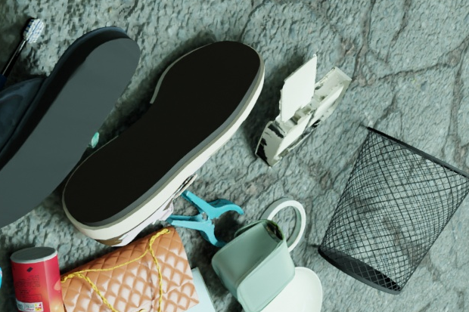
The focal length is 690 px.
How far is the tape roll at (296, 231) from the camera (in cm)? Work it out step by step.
Opposite edges: (268, 205), (299, 242)
Real size across the view ≈ 7.2 cm
Size in the image = √((299 - 268)² + (242 - 205)²) = 48 px
Depth = focal length × real size / size in the image = 690 × 7.2 / 48 = 103.5 cm
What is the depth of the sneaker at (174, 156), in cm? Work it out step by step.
Opposite edges: (253, 48), (84, 234)
Real size across the view ≈ 29.6 cm
Size in the image = √((253 - 84)² + (234 - 48)²) = 251 px
Depth = focal length × real size / size in the image = 690 × 29.6 / 251 = 81.4 cm
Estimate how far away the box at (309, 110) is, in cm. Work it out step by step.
Opposite edges: (255, 153), (340, 69)
Real size across the view ≈ 15.5 cm
Size in the image = √((340 - 255)² + (153 - 69)²) = 120 px
Depth = focal length × real size / size in the image = 690 × 15.5 / 120 = 89.1 cm
